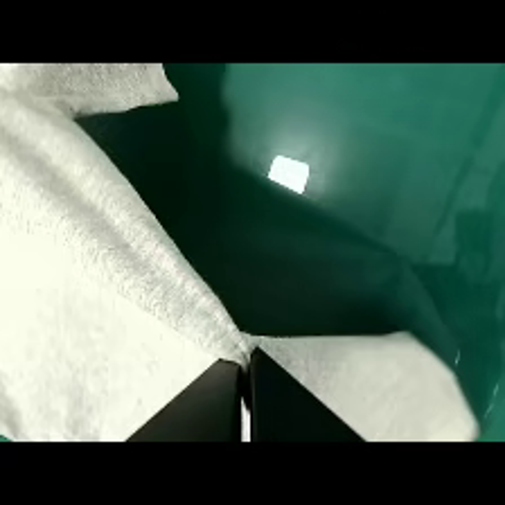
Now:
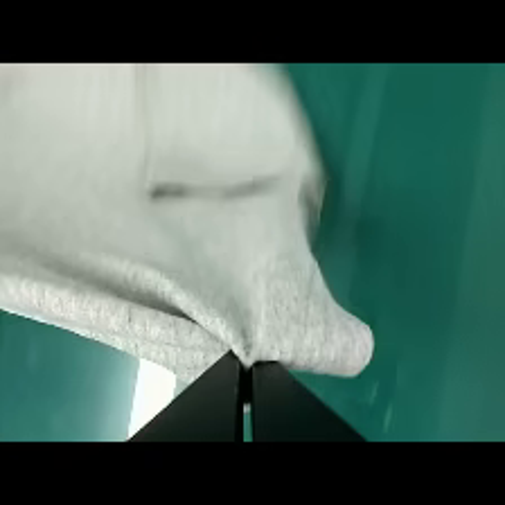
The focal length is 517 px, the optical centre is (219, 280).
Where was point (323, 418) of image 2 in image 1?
on the gripper
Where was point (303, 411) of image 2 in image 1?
on the gripper
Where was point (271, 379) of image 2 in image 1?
on the gripper
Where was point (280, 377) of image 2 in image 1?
on the gripper
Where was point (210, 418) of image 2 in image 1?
on the gripper
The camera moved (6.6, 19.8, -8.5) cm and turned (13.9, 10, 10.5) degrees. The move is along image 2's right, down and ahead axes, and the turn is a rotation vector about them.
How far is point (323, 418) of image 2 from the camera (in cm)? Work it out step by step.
Match in image 1: it moves with the camera, so can't triangulate
Estimated depth ≈ 11.2 cm
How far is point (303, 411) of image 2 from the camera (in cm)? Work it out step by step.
Match in image 1: it moves with the camera, so can't triangulate
Estimated depth ≈ 11.5 cm
